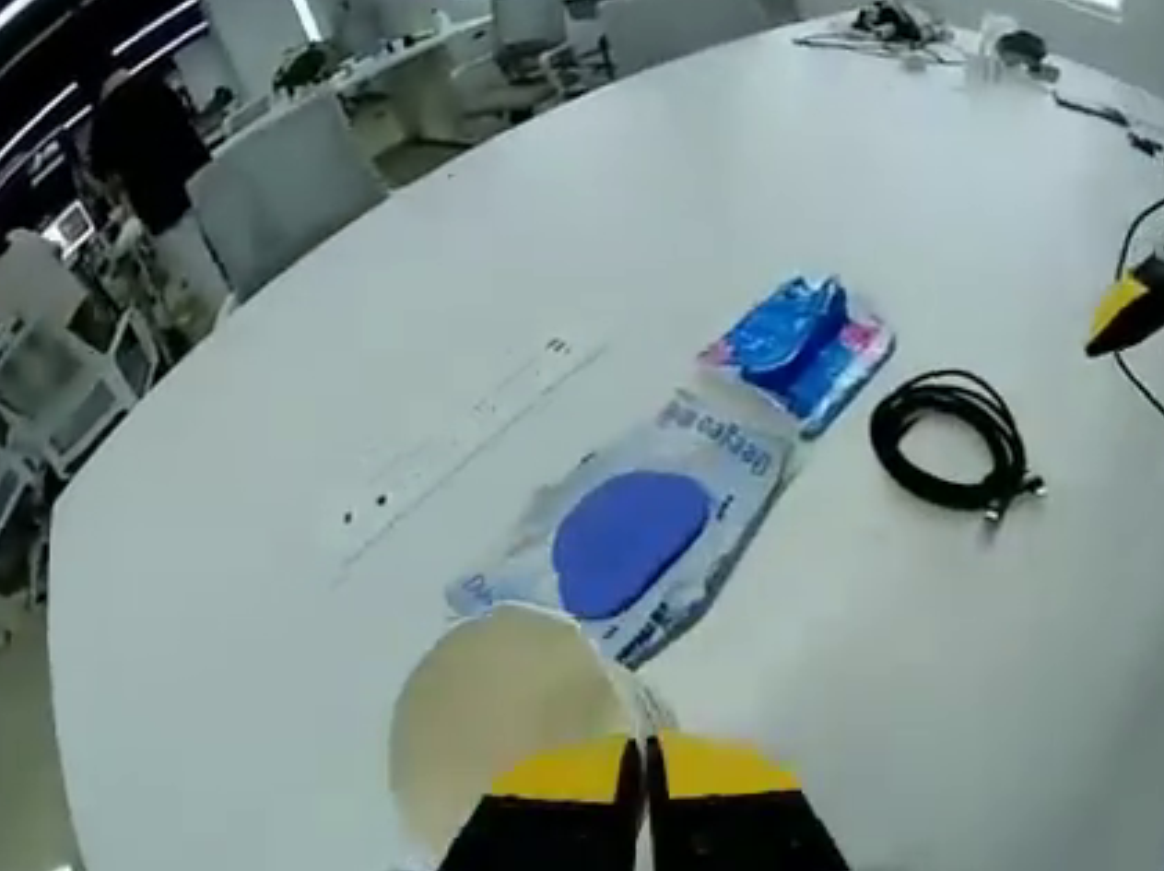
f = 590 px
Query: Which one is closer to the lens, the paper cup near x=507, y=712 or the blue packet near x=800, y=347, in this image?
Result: The paper cup
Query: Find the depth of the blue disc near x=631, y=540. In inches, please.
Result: 13.8 inches
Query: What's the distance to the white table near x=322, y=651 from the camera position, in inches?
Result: 14.0 inches
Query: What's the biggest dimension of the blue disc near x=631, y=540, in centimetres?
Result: 10.7 centimetres
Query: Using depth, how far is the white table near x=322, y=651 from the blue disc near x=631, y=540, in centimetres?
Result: 23.6 centimetres
